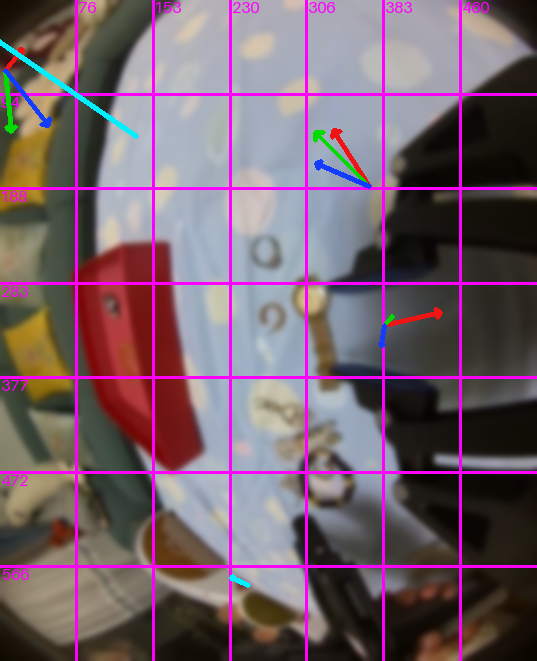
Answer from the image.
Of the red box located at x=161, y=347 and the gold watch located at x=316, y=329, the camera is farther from the red box.
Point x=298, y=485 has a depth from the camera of 0.197 m.
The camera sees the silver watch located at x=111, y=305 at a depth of 0.310 m.
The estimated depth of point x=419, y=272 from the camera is 0.069 m.
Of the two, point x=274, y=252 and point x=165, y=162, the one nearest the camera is point x=274, y=252.
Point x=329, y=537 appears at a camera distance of 0.193 m.
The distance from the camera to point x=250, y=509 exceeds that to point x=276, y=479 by 0.046 m.
